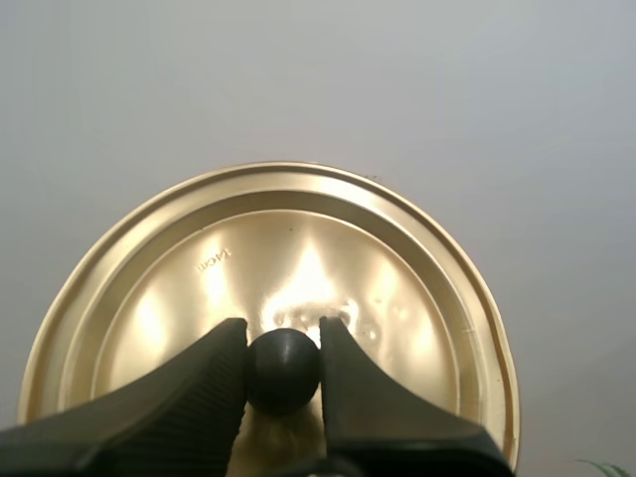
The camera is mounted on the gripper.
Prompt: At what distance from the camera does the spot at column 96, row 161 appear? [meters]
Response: 0.332

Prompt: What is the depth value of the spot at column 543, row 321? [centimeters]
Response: 39.6

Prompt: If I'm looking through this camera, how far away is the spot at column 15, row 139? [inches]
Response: 12.7

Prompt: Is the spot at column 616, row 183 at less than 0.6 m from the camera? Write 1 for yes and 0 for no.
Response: 1

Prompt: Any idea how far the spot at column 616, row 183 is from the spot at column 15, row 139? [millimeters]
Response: 539

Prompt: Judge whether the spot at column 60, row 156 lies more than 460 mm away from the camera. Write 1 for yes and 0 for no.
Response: 0

